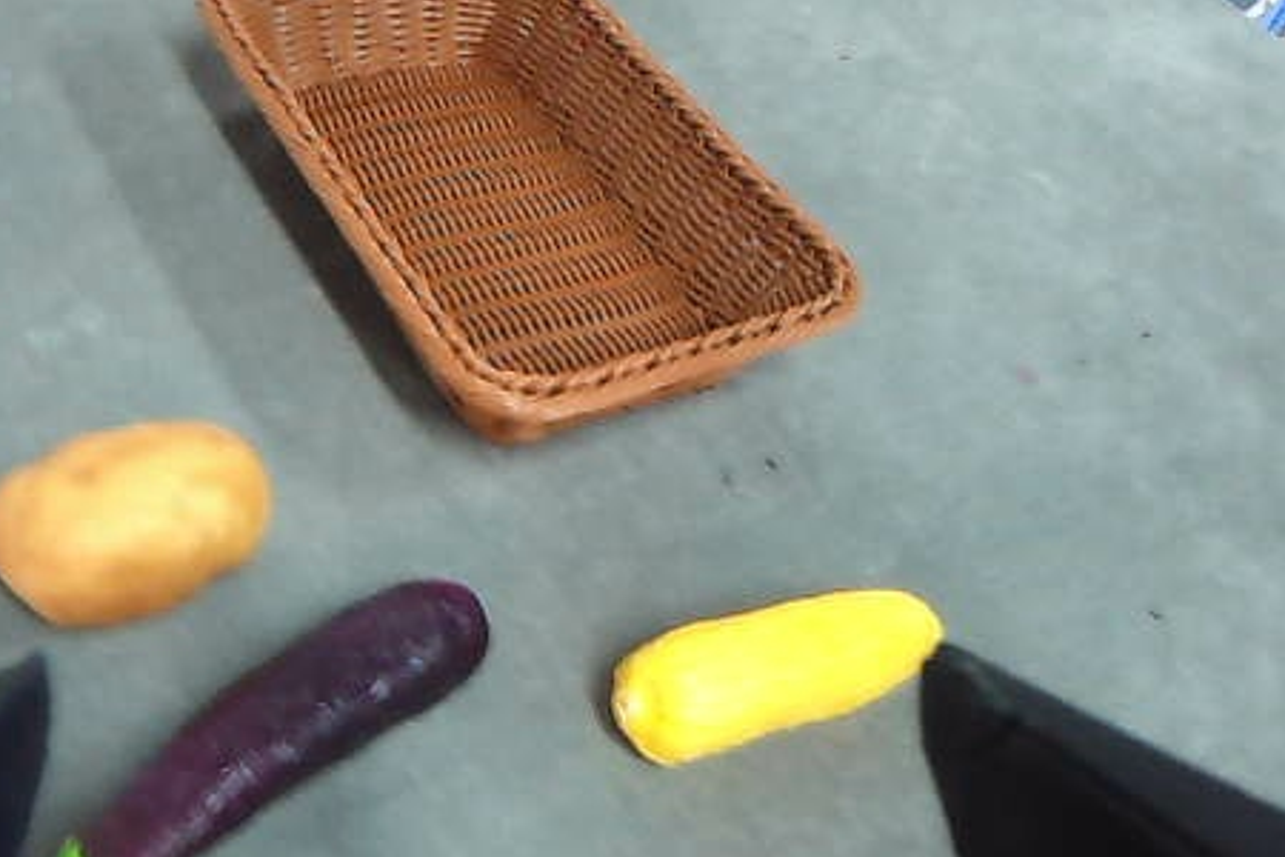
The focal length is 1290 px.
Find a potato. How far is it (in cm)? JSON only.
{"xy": [115, 527], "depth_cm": 39.8}
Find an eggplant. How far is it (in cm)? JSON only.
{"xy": [406, 644], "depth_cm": 40.8}
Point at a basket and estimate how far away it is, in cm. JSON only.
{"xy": [572, 244], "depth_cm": 60.8}
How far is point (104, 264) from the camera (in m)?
0.543
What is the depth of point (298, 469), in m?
0.493
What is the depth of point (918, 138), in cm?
73.4
